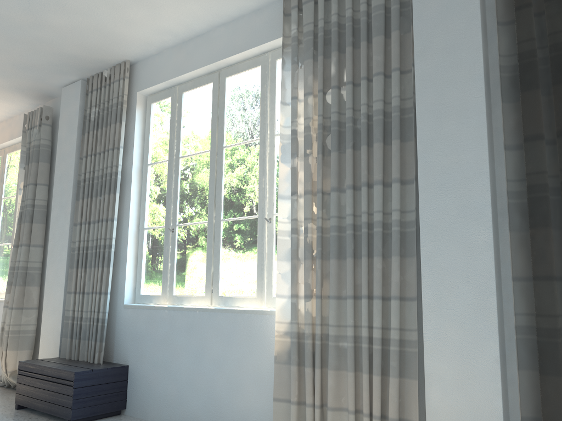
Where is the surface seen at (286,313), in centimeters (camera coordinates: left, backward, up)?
(-4, -316, -63)

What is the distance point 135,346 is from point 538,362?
10.3ft

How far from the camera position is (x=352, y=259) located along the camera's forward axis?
2.90 m

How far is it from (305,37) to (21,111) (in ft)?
14.2

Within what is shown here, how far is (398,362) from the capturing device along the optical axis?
2624 mm

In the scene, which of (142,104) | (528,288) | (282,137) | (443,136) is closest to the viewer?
(528,288)

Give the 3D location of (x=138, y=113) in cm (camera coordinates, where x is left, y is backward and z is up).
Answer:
(136, -464, 99)

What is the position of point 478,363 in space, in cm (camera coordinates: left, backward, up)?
(-97, -238, -72)

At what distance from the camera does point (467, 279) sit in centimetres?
247

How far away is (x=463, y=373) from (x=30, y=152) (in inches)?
196

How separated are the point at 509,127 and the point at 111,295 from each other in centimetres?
356

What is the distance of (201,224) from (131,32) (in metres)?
1.77

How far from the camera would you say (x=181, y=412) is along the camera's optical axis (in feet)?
12.2

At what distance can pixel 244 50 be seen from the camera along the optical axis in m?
3.84

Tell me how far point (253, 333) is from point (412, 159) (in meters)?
1.61

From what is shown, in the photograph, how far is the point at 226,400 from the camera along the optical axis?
347 centimetres

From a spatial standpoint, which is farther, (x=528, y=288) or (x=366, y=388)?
(x=366, y=388)

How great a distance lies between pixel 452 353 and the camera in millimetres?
2462

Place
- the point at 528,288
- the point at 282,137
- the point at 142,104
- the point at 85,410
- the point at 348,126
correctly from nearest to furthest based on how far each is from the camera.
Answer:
the point at 528,288, the point at 348,126, the point at 282,137, the point at 85,410, the point at 142,104

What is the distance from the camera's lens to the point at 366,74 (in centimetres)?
303

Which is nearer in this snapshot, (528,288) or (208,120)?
(528,288)

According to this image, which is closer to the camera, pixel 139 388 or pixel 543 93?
pixel 543 93

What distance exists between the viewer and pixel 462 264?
249 centimetres
